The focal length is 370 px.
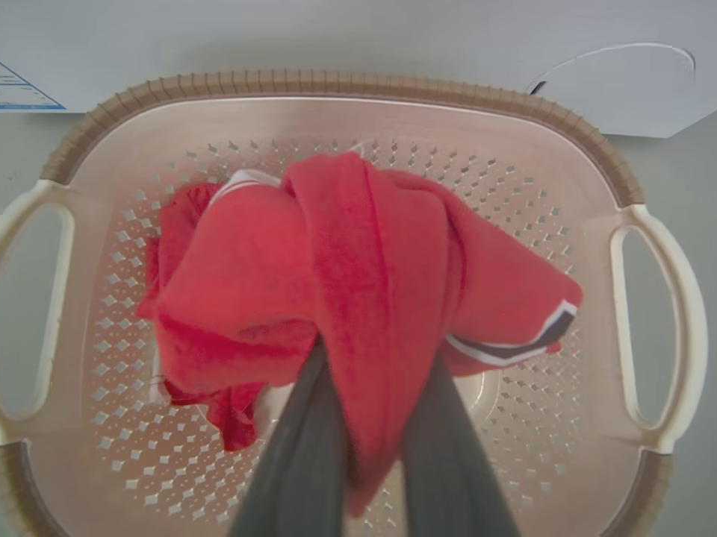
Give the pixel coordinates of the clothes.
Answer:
(355, 254)

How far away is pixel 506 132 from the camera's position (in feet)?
0.667

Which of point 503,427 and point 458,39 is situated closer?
point 458,39

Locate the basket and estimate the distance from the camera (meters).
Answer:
(326, 80), 0.192 meters

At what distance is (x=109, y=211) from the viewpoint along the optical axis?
21.5 cm

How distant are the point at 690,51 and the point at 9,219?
37.8 centimetres

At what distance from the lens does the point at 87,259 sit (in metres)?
0.203

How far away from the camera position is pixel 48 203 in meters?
0.178

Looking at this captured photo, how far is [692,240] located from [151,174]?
1.527 feet

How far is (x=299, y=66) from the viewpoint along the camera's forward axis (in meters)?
0.247

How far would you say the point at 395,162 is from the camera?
0.242 metres

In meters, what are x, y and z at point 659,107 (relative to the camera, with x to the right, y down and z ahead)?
(0.234, -0.126, 0.261)

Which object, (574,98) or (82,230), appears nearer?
(82,230)

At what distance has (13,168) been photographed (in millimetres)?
337

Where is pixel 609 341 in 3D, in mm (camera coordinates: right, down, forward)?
(140, 41, 196)

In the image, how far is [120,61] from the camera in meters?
0.253

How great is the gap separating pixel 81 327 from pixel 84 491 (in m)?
0.078

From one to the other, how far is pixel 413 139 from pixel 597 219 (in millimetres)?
117
